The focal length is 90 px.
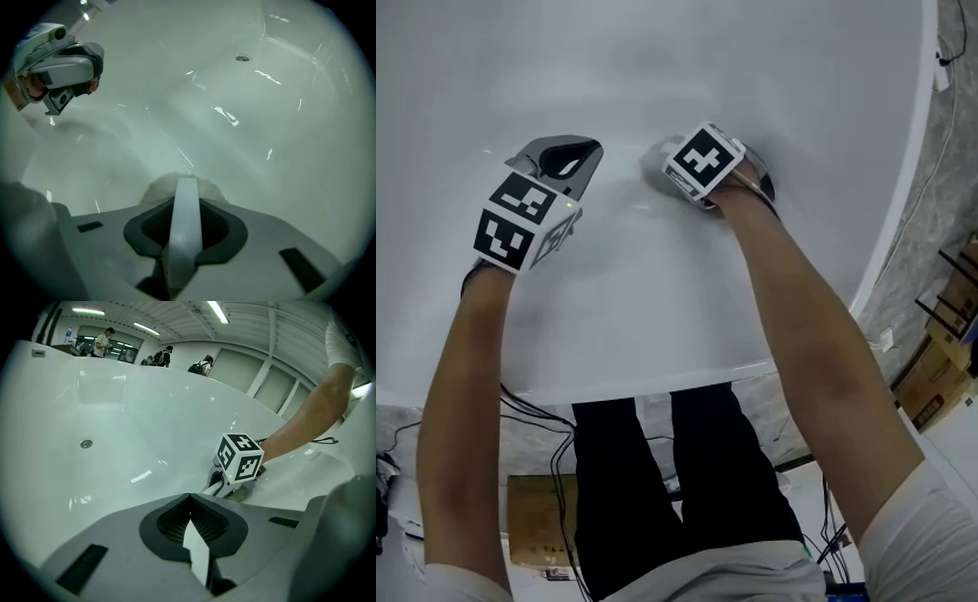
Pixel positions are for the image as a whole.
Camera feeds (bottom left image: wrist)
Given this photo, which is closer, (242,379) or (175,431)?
(175,431)

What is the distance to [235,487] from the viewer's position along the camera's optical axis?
0.18 m

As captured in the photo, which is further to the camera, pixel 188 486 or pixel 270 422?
pixel 188 486

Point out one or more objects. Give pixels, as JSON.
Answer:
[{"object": "small round metal fitting", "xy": [87, 443]}]

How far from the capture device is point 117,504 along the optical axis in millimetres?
227

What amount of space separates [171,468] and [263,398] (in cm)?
319.7

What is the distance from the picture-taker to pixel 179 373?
38.1 cm

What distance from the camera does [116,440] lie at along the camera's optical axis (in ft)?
1.35

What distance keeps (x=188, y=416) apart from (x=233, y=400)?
19.5cm

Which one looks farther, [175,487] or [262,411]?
[175,487]

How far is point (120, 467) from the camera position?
1.069 feet

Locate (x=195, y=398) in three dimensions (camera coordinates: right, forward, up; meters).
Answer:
(0.025, 0.357, 0.233)

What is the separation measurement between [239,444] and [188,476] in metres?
0.29

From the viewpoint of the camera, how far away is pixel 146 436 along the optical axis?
502 millimetres

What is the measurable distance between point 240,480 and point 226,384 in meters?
3.46

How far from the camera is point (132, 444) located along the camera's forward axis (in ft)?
1.46

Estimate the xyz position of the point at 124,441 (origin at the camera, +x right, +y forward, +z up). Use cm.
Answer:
(-36.8, 43.3, 5.5)

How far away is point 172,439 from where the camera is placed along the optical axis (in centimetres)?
42.6
